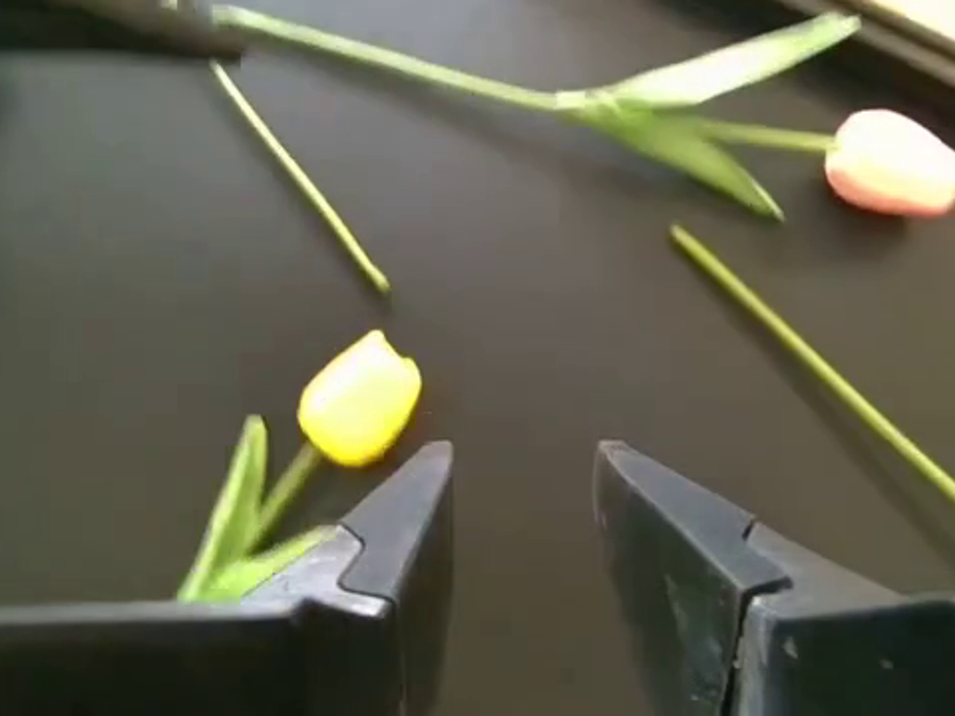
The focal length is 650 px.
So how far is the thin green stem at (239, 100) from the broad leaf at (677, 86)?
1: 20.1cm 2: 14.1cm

1: 20.1cm

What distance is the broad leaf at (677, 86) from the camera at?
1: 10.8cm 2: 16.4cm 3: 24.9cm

3: 24.9cm

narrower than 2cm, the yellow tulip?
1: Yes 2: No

2: No

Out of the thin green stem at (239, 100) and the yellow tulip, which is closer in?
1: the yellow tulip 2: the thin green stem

1: the yellow tulip

